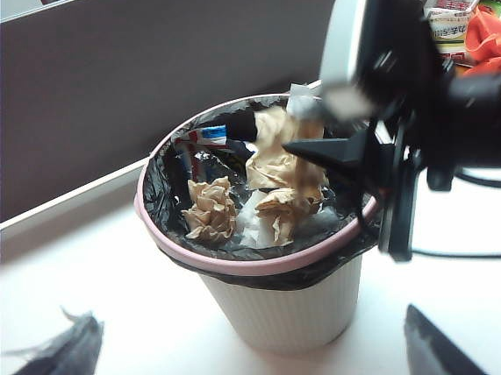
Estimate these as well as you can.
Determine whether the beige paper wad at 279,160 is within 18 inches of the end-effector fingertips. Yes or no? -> yes
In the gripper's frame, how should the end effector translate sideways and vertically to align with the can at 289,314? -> right 0.3 inches, then down 10.4 inches
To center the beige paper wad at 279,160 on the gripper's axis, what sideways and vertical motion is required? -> left 0.1 inches, then down 4.0 inches
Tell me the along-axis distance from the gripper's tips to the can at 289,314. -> approximately 9.1 inches
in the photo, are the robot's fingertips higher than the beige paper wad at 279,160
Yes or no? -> no
